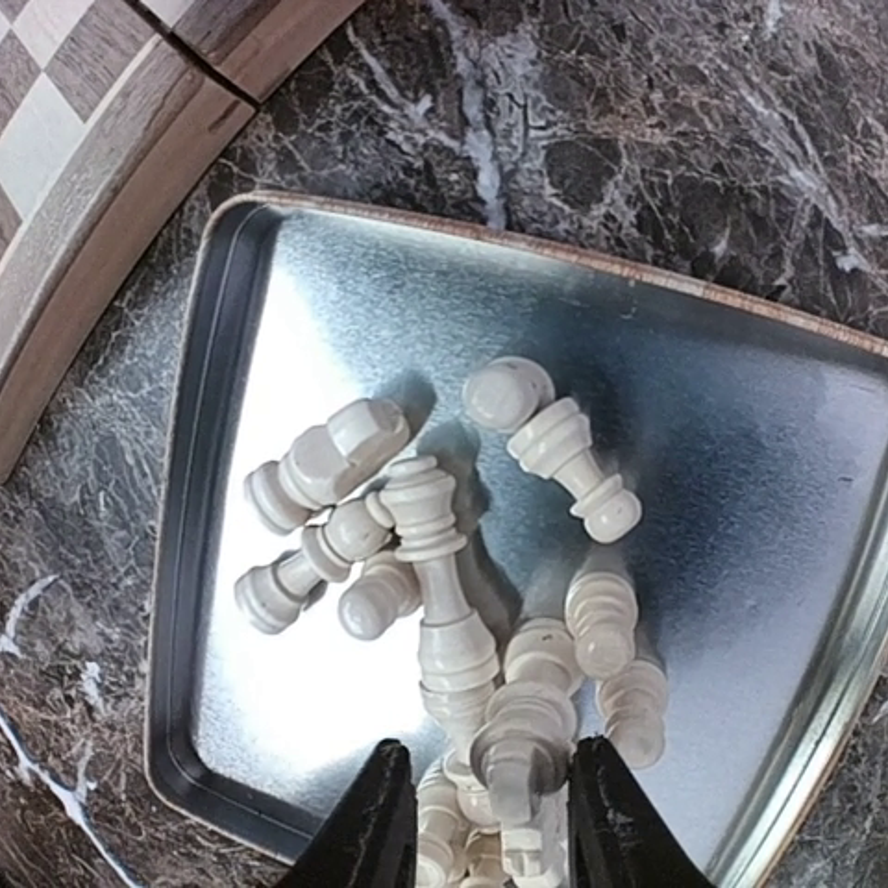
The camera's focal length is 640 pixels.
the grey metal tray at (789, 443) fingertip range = 8.7 cm
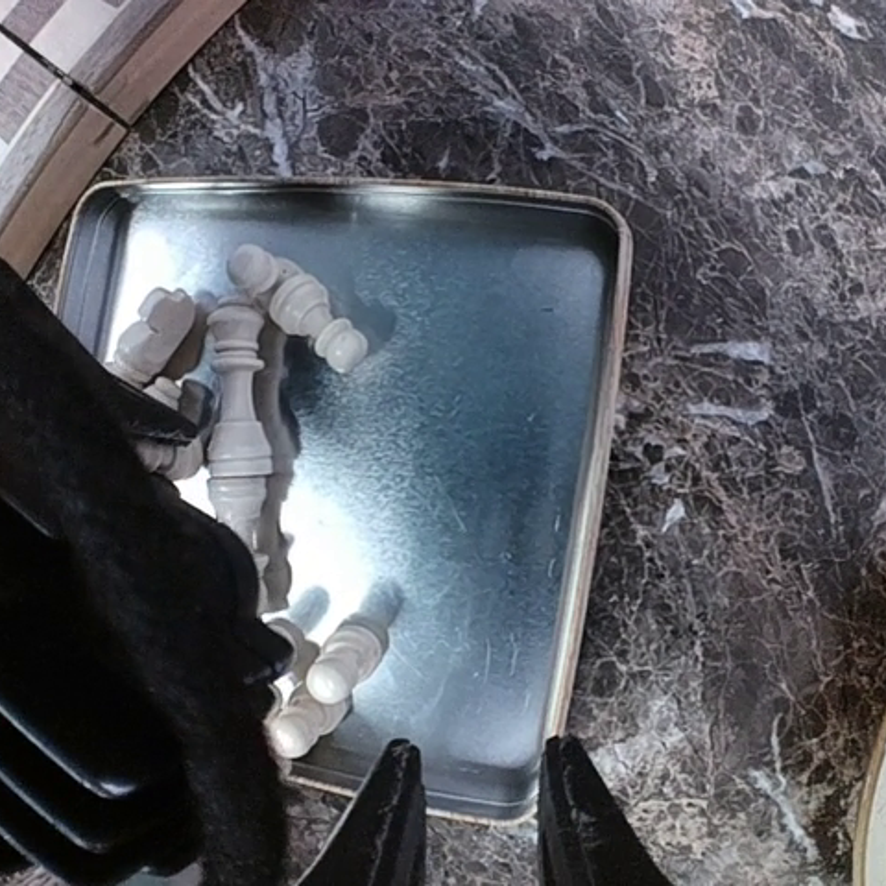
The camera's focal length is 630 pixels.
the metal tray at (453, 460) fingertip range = 8.7 cm
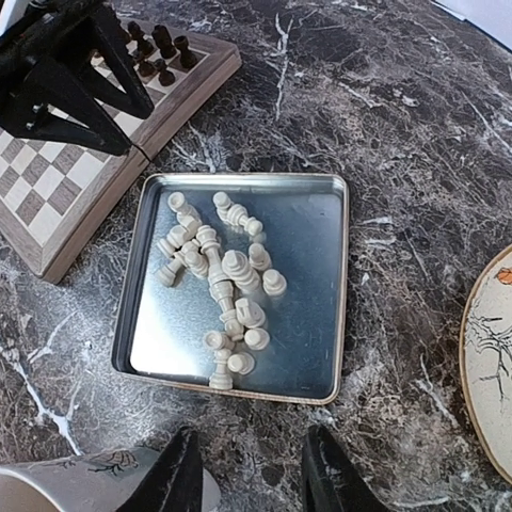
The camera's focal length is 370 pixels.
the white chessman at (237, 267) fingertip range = 16.5 cm
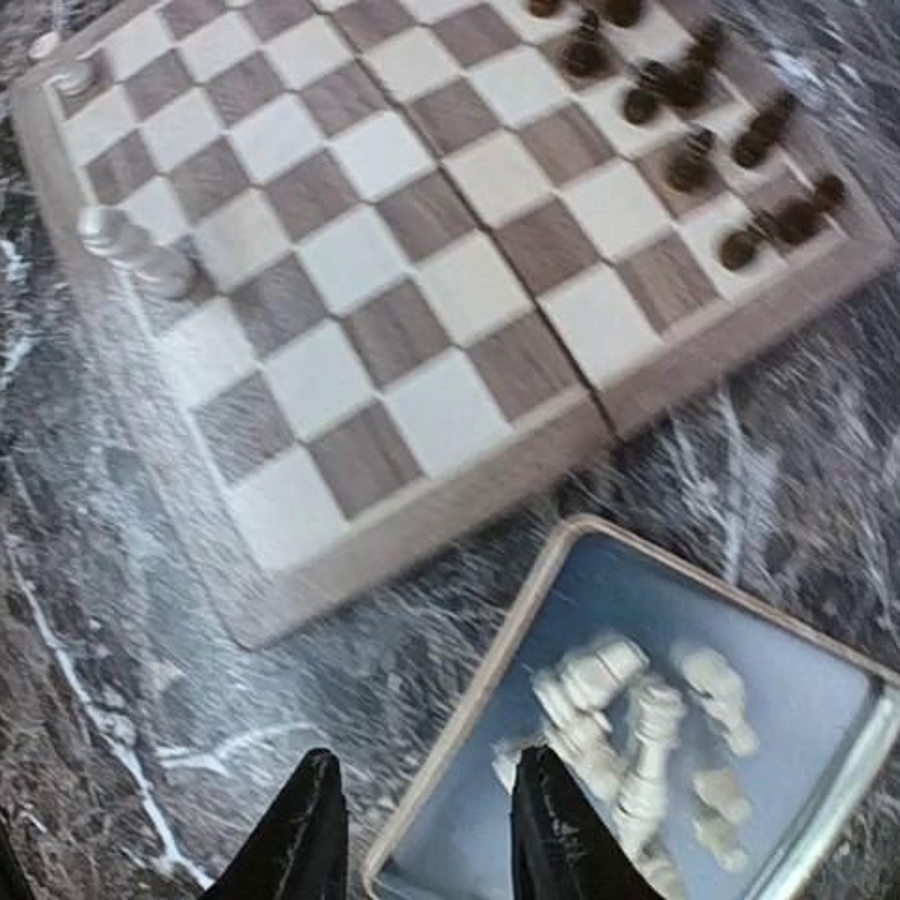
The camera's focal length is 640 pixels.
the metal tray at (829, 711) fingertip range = 20.4 cm
